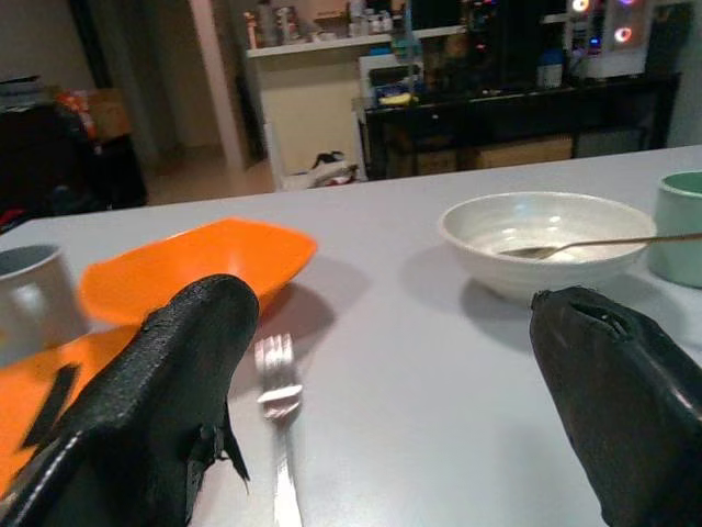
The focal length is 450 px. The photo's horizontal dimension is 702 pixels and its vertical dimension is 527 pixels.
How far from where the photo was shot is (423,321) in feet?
1.178

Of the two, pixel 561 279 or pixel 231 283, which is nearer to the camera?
pixel 231 283

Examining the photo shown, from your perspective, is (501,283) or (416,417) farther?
(501,283)

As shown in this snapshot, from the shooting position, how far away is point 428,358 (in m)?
0.316

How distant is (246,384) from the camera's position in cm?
30.6

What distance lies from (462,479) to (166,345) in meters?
0.201

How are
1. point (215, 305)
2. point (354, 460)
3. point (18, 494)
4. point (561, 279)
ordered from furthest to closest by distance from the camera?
point (561, 279) > point (354, 460) > point (215, 305) > point (18, 494)

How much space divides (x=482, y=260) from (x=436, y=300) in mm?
74

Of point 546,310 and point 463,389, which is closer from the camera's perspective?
point 546,310

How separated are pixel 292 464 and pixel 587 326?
205 millimetres

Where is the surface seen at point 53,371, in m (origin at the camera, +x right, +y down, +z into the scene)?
(-0.223, 0.078, 0.324)

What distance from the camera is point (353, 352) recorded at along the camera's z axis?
0.331 metres

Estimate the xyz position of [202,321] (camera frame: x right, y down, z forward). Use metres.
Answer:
(-0.026, 0.010, 0.075)

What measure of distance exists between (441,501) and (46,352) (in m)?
0.310

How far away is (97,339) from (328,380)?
0.192 meters

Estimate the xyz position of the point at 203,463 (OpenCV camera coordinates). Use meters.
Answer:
(-0.026, 0.033, 0.074)

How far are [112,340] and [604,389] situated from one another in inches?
14.19

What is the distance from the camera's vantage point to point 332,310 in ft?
1.277

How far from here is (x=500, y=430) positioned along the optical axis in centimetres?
24.9

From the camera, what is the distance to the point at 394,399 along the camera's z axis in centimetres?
28.2

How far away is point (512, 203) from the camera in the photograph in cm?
43.0

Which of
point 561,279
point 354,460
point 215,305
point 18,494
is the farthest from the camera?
point 561,279

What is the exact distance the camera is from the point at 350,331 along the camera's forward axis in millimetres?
357
